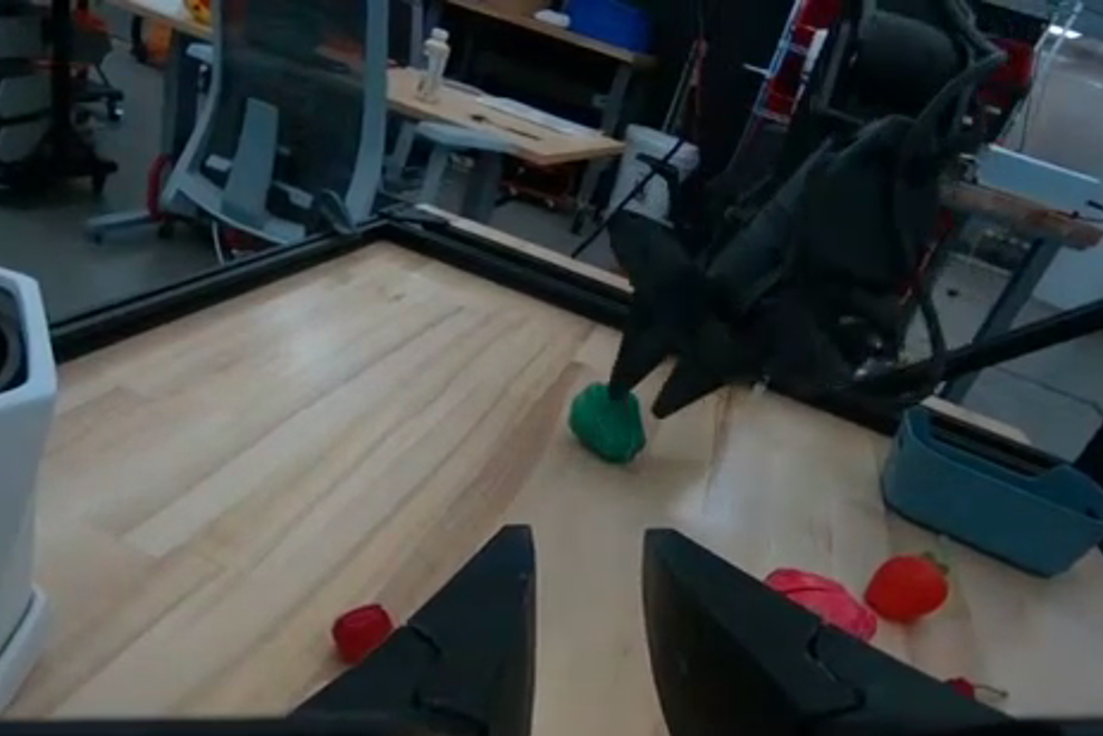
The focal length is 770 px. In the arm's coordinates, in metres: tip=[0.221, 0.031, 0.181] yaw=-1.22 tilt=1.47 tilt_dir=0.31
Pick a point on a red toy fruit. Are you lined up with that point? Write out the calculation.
Red toy fruit: at (908, 584)
Where the gripper would land, going straight down: below the picture
Offset right in the picture ≈ 0.282 m
Offset up in the picture ≈ 0.288 m
Picture right, in the arm's axes = (cos(yaw), sin(yaw)) = (cos(-1.22), sin(-1.22)) = (0.344, -0.939)
Picture up, in the arm's axes = (-sin(yaw), cos(yaw)) = (0.939, 0.344)
Move = offset right × picture right + offset up × picture up = 0.282 × (0.344, -0.939) + 0.288 × (0.939, 0.344) = (0.367, -0.166) m
Target = tip + move = (0.221, 0.031) + (0.367, -0.166) = (0.588, -0.135) m
Length of the move = √(0.367² + (-0.166)²) = 0.403 m
Lined up (within 0.02 m)? 0.403 ≥ 0.02, so no
